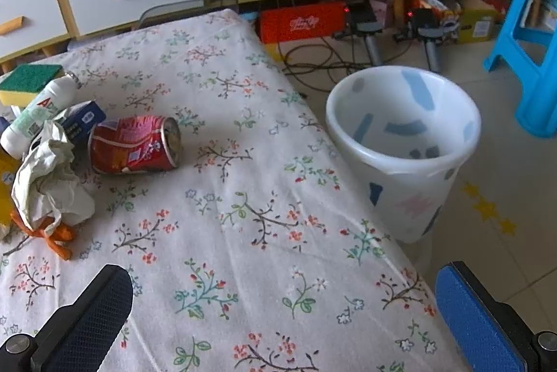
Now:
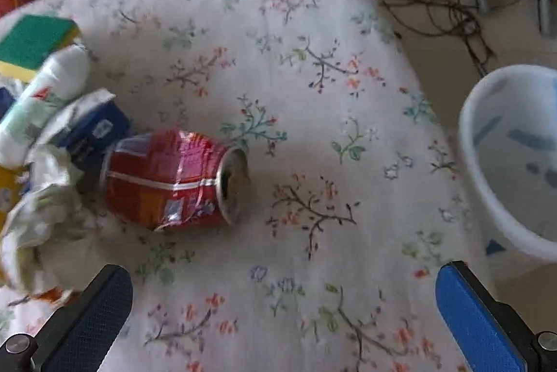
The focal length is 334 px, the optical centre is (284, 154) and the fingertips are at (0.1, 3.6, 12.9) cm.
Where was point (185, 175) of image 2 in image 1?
[141, 137]
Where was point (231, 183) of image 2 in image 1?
[171, 139]
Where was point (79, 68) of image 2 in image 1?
[70, 89]
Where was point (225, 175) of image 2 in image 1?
[166, 130]
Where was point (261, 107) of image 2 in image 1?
[188, 110]
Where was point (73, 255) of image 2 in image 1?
[66, 188]
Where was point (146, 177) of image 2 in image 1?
[117, 141]
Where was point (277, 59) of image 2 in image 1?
[197, 85]
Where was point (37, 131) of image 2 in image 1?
[38, 129]
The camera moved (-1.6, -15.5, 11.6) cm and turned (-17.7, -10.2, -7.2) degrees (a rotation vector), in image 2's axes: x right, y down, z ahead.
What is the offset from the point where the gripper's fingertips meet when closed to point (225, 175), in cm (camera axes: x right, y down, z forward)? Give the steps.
Match in image 1: (166, 130)
Lens distortion: small
Corrected for the turn = (166, 130) rotated by (17.7, 10.2, 7.2) degrees = (234, 12)
Shift in y = 12 − 175 = -163 px
Pixels from centre = 12 − 154 = -142 px
Depth = (focal length × move down − pixels from centre × move ahead) / shift = (334 × (-15.5) − (-142) × 11.6) / (-163) = (-5177 − (-1647.2)) / (-163) = -3529.8 / (-163) = 21.7 cm
Right of the camera = (x − centre x) × depth / focal length = (225 − 284) × 21.7 / 334 = -3.8 cm
Down from the camera = (y − centre y) × depth / focal length = (175 − 154) × 21.7 / 334 = 1.4 cm
From the fingertips = (right, down, depth) − fingertips = (-3.8, 1.4, 21.7) − (0.1, 3.6, 12.9) = (-3.9, -2.2, 8.8) cm
Between the fingers? no
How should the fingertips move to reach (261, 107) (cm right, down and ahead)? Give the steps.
Match in image 1: (188, 110)
Lens distortion: small
Corrected for the turn = (188, 110) rotated by (17.7, 10.2, 7.2) degrees = (257, -9)
Shift in y = -9 − 107 = -116 px
Pixels from centre = -9 − 154 = -163 px
Depth = (focal length × move down − pixels from centre × move ahead) / shift = (334 × (-15.5) − (-163) × 11.6) / (-116) = (-5177 − (-1890.8)) / (-116) = -3286.2 / (-116) = 28.3 cm
Right of the camera = (x − centre x) × depth / focal length = (261 − 284) × 28.3 / 334 = -1.9 cm
Down from the camera = (y − centre y) × depth / focal length = (107 − 154) × 28.3 / 334 = -4.0 cm
From the fingertips = (right, down, depth) − fingertips = (-1.9, -4.0, 28.3) − (0.1, 3.6, 12.9) = (-2.0, -7.6, 15.4) cm
Between the fingers? no
